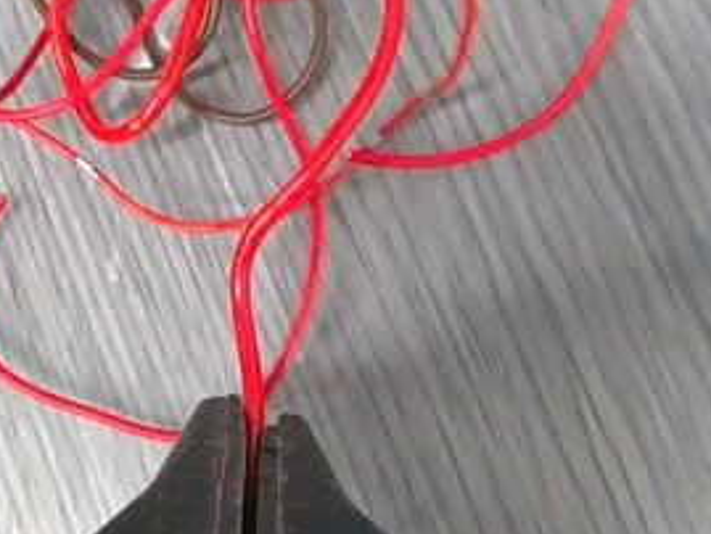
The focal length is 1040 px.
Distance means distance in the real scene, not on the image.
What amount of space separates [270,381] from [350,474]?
0.02 m

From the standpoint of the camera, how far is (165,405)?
0.541ft

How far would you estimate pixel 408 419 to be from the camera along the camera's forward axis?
0.16m

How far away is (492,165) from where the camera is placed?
6.24 inches

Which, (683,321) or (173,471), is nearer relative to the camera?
(173,471)

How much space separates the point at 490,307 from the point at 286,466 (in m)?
0.05

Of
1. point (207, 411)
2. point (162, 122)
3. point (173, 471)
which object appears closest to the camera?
point (173, 471)

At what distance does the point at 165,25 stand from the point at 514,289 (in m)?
0.07

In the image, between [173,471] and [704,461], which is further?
[704,461]

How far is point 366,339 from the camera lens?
16.0 cm

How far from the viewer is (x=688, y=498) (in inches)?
5.93

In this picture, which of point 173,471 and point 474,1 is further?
point 474,1

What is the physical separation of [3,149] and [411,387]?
0.08 meters

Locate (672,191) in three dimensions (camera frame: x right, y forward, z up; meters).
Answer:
(0.045, 0.154, 0.011)

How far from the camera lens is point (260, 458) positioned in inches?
4.82

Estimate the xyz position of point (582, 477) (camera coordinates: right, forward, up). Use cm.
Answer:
(3.3, 15.3, -3.1)

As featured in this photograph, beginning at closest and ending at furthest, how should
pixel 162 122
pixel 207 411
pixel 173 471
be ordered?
pixel 173 471, pixel 207 411, pixel 162 122

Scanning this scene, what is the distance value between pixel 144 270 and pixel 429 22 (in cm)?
6.0

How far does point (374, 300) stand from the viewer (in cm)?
16.0

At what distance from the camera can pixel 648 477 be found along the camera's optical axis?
0.498ft

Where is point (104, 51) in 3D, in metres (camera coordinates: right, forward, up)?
(-0.042, 0.171, 0.036)

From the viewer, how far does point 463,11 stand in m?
0.16

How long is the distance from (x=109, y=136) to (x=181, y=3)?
2.5 cm
